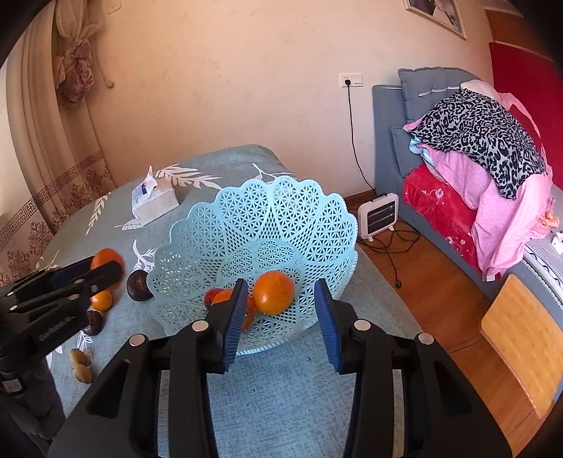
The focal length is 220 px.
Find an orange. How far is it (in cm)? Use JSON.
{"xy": [274, 288], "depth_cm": 18.1}
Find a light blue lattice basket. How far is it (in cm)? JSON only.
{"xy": [282, 224], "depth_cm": 27.1}
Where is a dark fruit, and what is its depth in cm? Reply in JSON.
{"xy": [137, 290], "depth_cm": 22.2}
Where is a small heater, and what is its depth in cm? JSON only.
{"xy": [376, 215], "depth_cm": 120.3}
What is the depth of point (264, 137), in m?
1.149
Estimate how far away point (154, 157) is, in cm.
101.3
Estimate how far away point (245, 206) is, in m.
0.285
